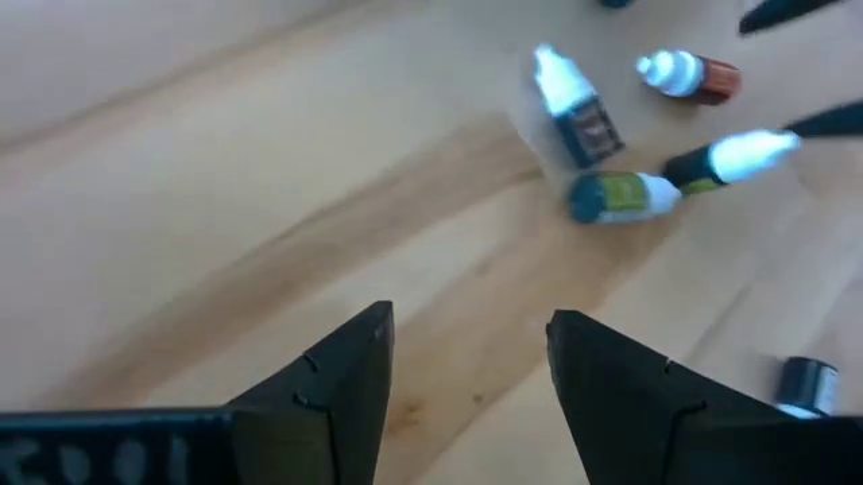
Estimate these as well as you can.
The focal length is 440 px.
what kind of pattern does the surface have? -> it has a pale wood grain with darker brown streaks running diagonally.
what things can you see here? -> small bottles, a dark cylindrical item, black gripper jaws, a wooden surface
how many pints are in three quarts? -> six pints
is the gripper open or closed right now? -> it's open
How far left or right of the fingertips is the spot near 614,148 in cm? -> 5.8 to the right
